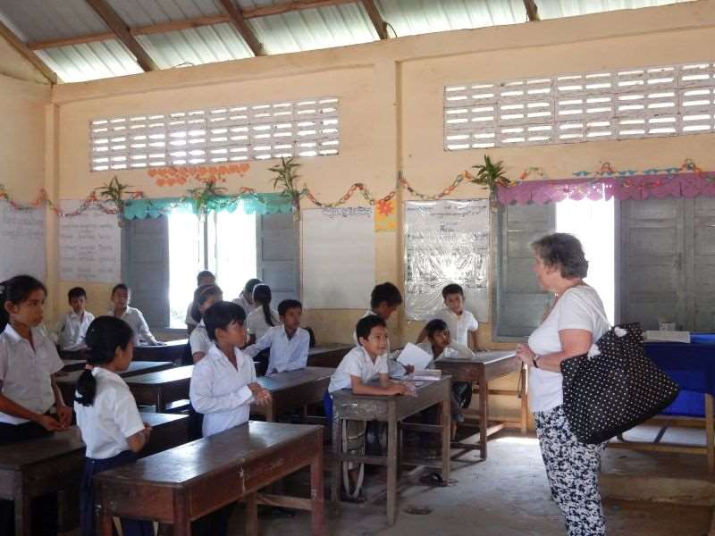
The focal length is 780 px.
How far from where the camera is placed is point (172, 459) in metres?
2.84

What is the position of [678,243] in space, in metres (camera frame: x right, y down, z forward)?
(2.60, -0.20, 6.34)

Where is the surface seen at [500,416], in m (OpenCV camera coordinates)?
(1.25, 1.30, 6.86)

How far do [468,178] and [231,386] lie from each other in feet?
13.3

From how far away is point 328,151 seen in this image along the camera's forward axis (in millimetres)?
7621

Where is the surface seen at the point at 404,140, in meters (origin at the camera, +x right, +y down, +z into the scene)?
(0.44, -1.18, 7.27)

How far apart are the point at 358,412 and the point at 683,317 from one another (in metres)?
3.37

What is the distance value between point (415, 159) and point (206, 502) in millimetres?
5007

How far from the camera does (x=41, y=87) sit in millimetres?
8758

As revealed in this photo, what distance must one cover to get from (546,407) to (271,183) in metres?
5.34

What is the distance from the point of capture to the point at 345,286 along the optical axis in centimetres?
750

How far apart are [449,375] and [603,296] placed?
2.17 metres

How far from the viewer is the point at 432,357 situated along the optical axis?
17.3 ft

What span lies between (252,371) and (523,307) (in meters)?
3.76

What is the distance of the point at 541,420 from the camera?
2.97 meters

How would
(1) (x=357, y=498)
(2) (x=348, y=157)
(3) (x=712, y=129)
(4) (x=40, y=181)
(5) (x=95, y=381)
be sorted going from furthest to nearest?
1. (4) (x=40, y=181)
2. (2) (x=348, y=157)
3. (3) (x=712, y=129)
4. (1) (x=357, y=498)
5. (5) (x=95, y=381)

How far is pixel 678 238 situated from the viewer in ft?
20.8

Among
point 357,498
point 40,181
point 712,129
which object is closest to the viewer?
point 357,498

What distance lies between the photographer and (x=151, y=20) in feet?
26.0

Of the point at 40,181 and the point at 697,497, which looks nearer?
the point at 697,497

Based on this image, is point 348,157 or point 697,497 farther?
point 348,157

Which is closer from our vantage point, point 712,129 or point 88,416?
point 88,416

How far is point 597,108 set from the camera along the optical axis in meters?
6.57
